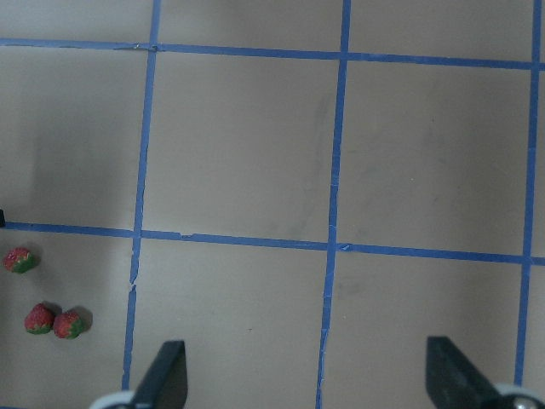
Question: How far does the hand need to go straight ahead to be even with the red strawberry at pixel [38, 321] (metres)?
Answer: 0.30

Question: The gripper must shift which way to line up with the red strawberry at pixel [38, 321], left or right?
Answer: left

